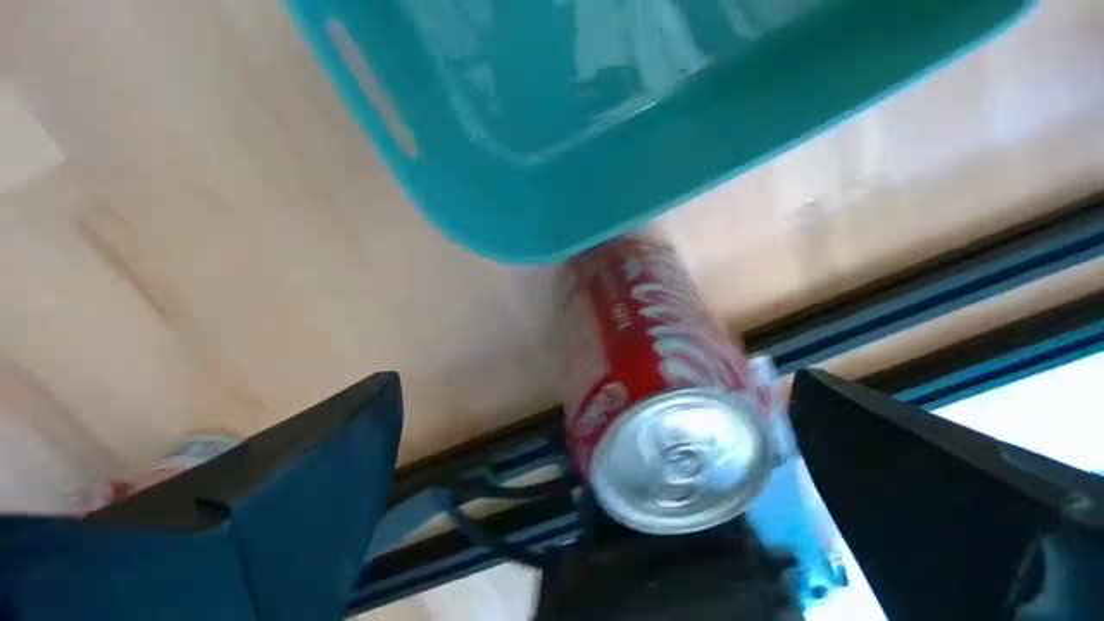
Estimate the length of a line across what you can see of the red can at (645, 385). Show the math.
Real size ≈ 6.2 cm
Edge pixels: (562, 395), (756, 373)
Size in pixels = √((756 − 562)² + (395 − 373)²) = 195 px
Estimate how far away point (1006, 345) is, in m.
0.276
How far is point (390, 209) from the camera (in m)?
0.253
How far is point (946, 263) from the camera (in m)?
0.267
